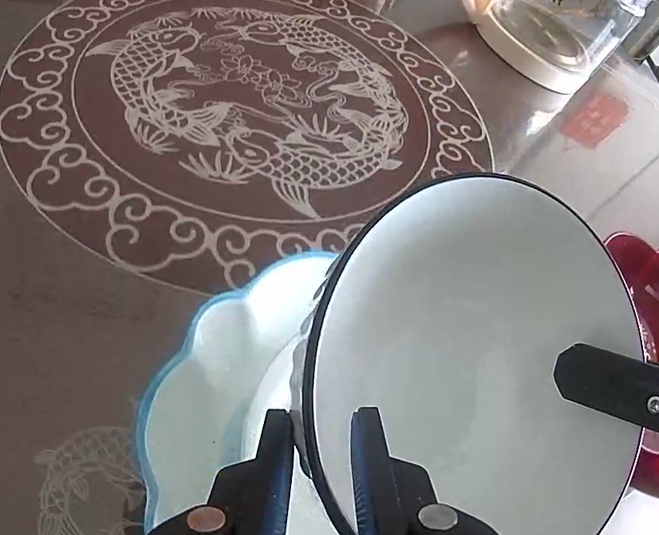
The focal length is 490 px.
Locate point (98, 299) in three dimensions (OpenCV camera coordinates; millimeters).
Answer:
(-112, 14, 221)

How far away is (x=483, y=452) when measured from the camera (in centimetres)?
14.3

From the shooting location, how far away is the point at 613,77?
1.814ft

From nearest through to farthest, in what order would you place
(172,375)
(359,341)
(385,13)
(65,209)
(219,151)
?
1. (359,341)
2. (172,375)
3. (65,209)
4. (219,151)
5. (385,13)

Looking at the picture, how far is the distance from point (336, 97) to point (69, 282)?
0.724 ft

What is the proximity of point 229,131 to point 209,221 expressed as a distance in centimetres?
6.9

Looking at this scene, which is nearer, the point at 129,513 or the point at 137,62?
the point at 129,513

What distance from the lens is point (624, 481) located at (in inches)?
4.67

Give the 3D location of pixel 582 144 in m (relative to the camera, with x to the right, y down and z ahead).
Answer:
(0.246, -0.123, 0.426)

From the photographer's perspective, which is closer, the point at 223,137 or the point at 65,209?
the point at 65,209

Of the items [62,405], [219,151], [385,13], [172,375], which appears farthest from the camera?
[385,13]

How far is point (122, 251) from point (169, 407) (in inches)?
4.15

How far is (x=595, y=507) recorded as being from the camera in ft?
0.387

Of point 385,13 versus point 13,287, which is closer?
point 13,287

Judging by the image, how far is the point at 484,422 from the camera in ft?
0.483

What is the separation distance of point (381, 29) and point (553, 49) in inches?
7.49

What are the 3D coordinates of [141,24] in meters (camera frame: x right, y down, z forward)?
(-0.141, -0.187, 0.323)

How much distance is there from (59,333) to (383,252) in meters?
0.166

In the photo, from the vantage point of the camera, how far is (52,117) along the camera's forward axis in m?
0.261

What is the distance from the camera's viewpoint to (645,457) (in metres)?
0.217

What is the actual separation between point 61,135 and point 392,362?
23.9cm

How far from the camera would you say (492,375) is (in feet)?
0.496

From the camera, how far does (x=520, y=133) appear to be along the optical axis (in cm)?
39.4
